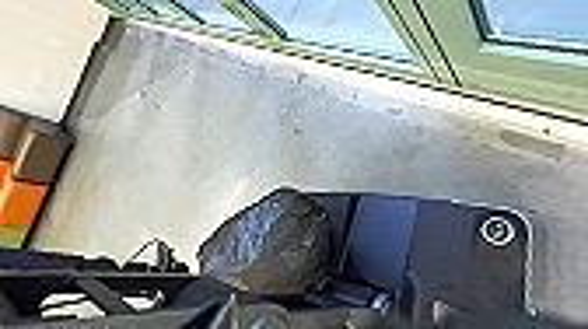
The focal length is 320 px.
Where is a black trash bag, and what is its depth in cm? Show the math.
Pixel: (264, 253)
Opposite edges: (208, 241), (327, 241)
Size in the image = 327 - 208 = 119 px
True size ≈ 28.5 cm
Distance from the camera = focal length · true size / size in the image = 320 · 28.5 / 119 = 76.6 cm
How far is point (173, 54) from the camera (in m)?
2.47
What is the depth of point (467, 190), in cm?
91.1
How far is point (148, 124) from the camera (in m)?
2.40
